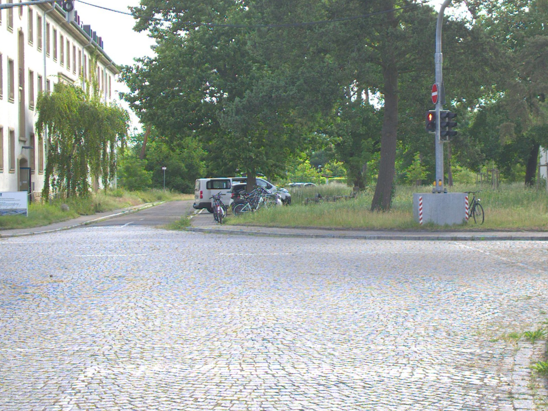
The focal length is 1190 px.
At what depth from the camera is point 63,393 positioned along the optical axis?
8.50 meters

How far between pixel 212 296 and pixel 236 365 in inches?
225

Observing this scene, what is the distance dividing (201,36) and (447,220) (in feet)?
70.1

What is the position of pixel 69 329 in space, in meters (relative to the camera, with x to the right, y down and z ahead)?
(-2.11, 1.27, 12.33)

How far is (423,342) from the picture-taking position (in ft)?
37.2

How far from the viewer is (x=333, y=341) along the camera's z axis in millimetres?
11328

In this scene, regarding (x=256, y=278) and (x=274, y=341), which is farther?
(x=256, y=278)

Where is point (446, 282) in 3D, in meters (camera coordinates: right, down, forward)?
(2.59, 1.15, 17.97)

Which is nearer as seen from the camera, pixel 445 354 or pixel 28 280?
pixel 445 354

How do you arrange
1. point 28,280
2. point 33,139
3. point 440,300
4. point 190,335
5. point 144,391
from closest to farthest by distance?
point 144,391
point 190,335
point 440,300
point 28,280
point 33,139

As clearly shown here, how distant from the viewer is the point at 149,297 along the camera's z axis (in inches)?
609

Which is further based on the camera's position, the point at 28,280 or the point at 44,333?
the point at 28,280

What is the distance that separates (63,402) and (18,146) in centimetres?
5172

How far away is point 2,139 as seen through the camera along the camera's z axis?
179 ft

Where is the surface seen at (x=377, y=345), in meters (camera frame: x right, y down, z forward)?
(0.97, 1.30, 11.10)

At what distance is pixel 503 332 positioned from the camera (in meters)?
12.4

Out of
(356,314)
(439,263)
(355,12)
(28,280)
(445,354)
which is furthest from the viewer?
(355,12)

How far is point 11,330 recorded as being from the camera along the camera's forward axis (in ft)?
40.8

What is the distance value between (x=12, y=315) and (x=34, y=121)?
5061 cm

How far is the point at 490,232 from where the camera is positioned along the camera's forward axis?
109ft

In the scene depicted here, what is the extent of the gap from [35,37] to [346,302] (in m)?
51.7

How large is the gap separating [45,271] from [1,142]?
1384 inches

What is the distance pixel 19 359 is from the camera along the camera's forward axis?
10.4 metres
